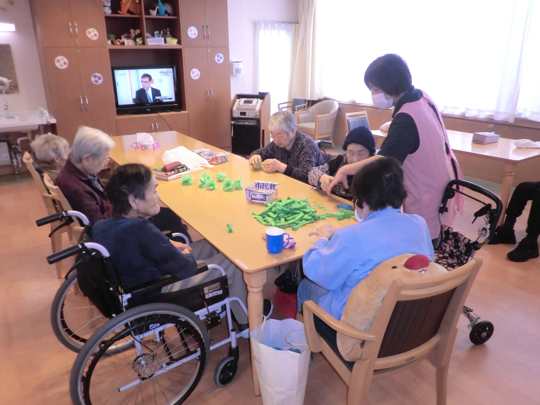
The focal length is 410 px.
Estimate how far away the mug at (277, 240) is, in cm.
165.9
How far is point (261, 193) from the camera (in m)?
2.28
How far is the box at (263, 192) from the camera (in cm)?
231.4
